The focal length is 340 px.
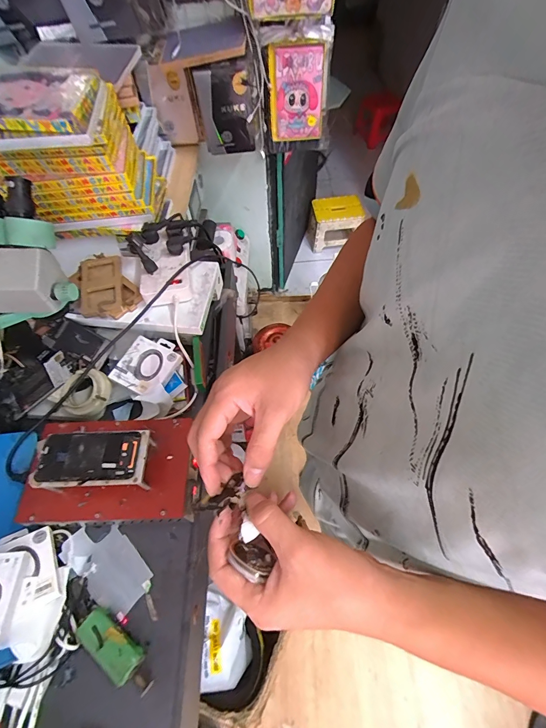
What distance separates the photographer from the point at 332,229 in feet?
6.327

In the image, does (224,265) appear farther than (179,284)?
Yes

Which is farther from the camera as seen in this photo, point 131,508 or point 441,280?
point 131,508

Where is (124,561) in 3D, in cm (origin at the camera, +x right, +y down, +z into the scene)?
(-23.9, 31.8, 55.1)

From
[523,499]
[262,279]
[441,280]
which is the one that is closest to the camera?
[523,499]

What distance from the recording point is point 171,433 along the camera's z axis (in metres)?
0.579

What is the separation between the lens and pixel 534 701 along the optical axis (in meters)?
0.225

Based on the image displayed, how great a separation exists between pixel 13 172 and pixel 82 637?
904 millimetres

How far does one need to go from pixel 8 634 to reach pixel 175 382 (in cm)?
42.7

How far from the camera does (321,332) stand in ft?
1.118

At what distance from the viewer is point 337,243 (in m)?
1.974

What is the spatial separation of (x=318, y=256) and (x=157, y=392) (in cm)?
159.0

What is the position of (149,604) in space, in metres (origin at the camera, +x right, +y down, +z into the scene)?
(-0.190, 0.369, 0.525)

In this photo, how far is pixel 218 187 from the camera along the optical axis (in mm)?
1272

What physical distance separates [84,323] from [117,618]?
0.554 m

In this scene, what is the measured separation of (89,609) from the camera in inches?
20.81

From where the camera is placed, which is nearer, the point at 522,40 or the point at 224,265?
the point at 522,40

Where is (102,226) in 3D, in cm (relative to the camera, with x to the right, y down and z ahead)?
(-41.3, -33.3, 82.8)

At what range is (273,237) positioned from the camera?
5.100ft

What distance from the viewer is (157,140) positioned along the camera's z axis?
3.324ft

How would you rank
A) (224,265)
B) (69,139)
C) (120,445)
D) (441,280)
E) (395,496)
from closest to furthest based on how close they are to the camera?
(441,280)
(395,496)
(120,445)
(69,139)
(224,265)

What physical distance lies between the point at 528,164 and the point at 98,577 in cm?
70.1

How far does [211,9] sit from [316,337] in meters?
1.032
